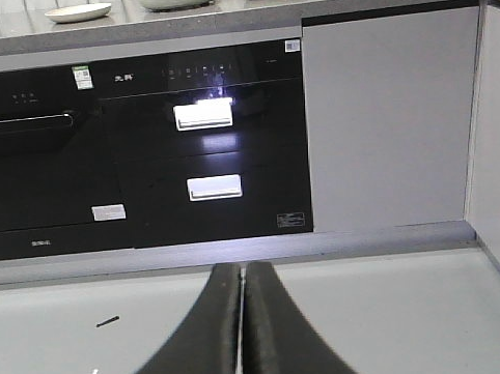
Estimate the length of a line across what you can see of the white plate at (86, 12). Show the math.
Actual span ≈ 17.5 cm
Opposite edges: (48, 17), (110, 9)
Apparent span = sqrt((110 - 48)^2 + (17 - 9)^2) = 63 px
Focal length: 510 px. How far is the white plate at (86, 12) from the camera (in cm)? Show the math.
Depth = focal length * actual span / apparent span = 510 * 17.5 / 63 = 141.7 cm
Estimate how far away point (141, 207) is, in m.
1.62
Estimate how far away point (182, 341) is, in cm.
8.2
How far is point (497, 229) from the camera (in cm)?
136.4
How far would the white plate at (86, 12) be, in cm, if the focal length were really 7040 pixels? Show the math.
Depth = focal length * actual span / apparent span = 7040 * 17.5 / 63 = 1955.6 cm
